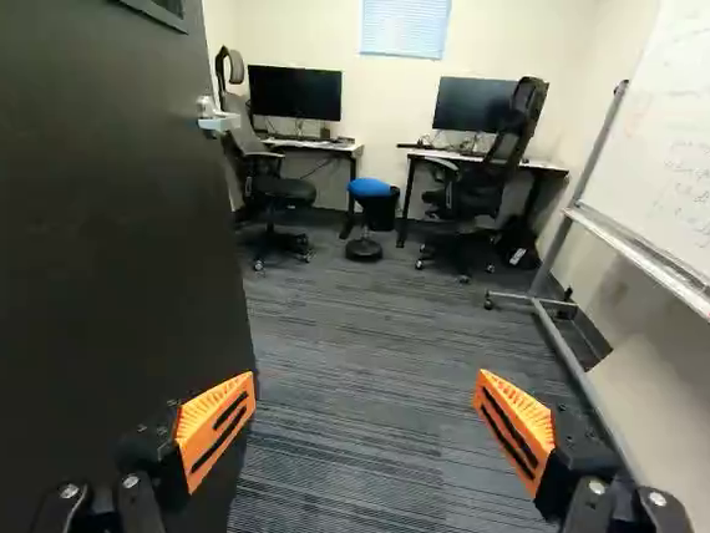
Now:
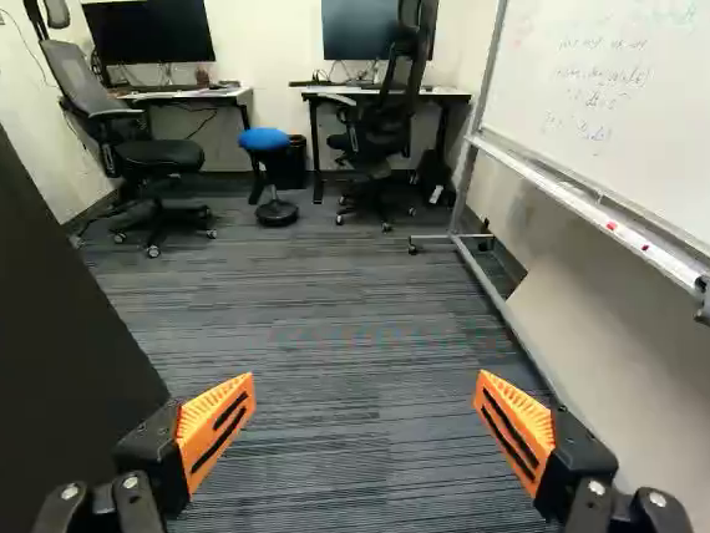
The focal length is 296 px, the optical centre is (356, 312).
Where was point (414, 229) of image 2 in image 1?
[491, 286]
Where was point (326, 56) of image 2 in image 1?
[434, 125]
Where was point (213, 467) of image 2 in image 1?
[287, 461]
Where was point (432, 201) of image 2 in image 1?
[513, 262]
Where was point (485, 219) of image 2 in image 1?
[568, 288]
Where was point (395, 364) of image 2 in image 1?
[461, 409]
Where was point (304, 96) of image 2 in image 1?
[409, 156]
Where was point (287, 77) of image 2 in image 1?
[395, 139]
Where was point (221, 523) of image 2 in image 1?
[288, 512]
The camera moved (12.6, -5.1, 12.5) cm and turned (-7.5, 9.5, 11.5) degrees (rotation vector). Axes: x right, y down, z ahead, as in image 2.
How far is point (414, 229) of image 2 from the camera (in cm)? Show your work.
Match in image 1: (491, 286)
Lens distortion: small
With the camera's turn undone = (491, 286) rotated by (7.5, -9.5, -11.5) degrees = (427, 228)
Parallax in x = 427 - 414 = 13 px
Pixels from centre = 427 - 356 = 71 px
Depth = (focal length × move right - pixels from centre × move ahead) / parallax = (296 × 12.6 - 71 × 12.5) / 13 = (3729.6 - 887.5) / 13 = 2842.1 / 13 = 218.6 cm
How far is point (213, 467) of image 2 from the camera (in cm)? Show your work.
Match in image 1: (287, 461)
Lens distortion: small
With the camera's turn undone = (287, 461) rotated by (7.5, -9.5, -11.5) degrees = (266, 436)
Parallax in x = 266 - 213 = 53 px
Pixels from centre = 266 - 356 = -90 px
Depth = (focal length × move right - pixels from centre × move ahead) / parallax = (296 × 12.6 - (-90) × 12.5) / 53 = (3729.6 - (-1125)) / 53 = 4854.6 / 53 = 91.6 cm
